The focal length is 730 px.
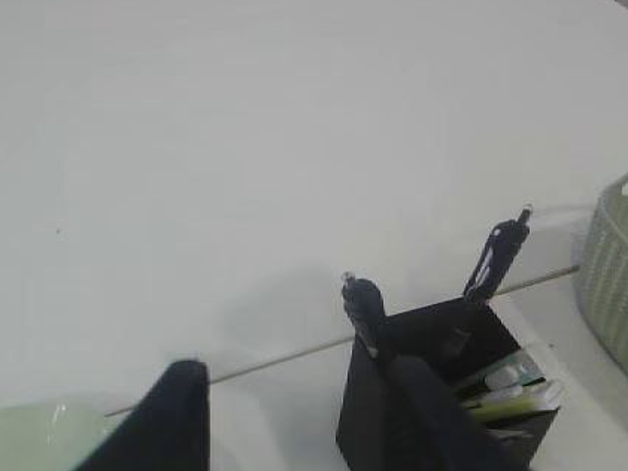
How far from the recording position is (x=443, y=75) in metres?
0.76

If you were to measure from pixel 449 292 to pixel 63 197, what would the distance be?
310 millimetres

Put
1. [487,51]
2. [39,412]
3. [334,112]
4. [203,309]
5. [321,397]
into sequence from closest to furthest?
[39,412] < [321,397] < [203,309] < [334,112] < [487,51]

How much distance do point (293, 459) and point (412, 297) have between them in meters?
0.16

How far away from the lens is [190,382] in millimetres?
107

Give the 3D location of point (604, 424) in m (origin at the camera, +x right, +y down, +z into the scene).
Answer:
(0.180, 0.117, 0.469)

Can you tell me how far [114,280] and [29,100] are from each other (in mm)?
248

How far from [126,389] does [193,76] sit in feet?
1.20

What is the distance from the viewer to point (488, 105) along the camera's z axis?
28.45 inches

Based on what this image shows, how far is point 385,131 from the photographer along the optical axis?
2.222ft

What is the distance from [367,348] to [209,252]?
218 millimetres

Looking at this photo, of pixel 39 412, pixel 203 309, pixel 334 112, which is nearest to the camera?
pixel 39 412

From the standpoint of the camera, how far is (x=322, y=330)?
504mm

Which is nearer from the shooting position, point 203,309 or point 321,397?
point 321,397

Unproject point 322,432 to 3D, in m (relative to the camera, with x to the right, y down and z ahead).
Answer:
(0.005, 0.119, 0.447)

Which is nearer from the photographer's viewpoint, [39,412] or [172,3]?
[39,412]

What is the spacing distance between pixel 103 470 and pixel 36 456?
32.6 cm

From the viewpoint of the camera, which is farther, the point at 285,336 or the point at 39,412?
the point at 285,336

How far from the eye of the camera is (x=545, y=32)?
83.9cm

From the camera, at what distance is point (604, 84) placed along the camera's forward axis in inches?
30.15

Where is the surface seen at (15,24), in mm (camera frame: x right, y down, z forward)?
(-317, -224, 767)

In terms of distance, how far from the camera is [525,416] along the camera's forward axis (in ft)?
1.14

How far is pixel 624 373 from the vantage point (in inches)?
19.60
